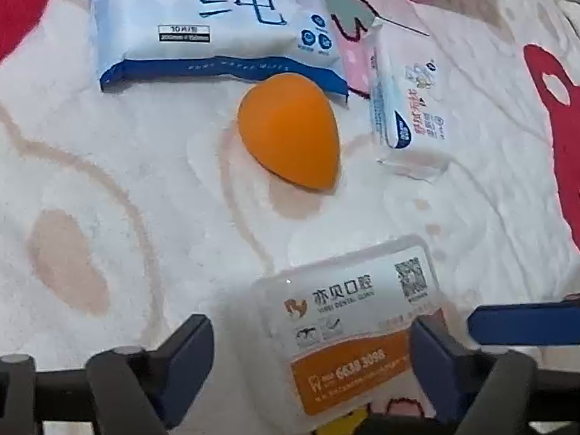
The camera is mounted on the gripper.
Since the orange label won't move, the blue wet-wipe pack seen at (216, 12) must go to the right in the image to meet it.
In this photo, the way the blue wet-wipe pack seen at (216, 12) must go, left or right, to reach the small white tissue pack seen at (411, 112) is right.
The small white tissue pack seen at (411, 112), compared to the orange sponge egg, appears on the right side in the image.
